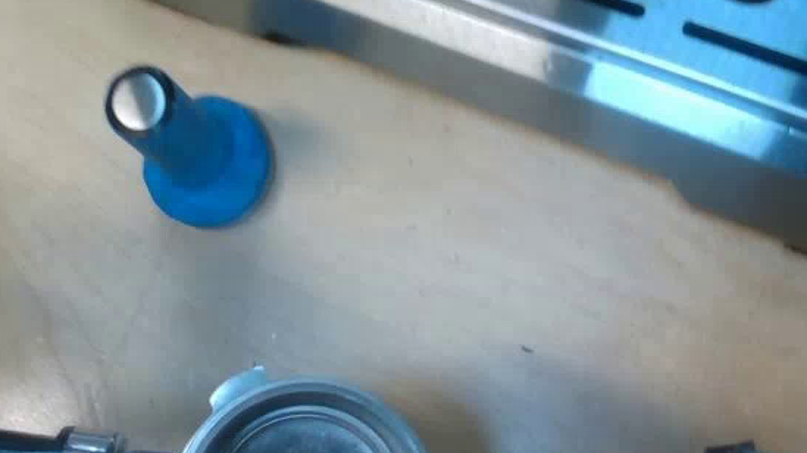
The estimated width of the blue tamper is 47 millimeters.
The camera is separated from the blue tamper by 314 millimeters.
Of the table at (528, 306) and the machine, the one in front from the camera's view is the machine.
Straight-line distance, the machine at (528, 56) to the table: 89 millimeters.
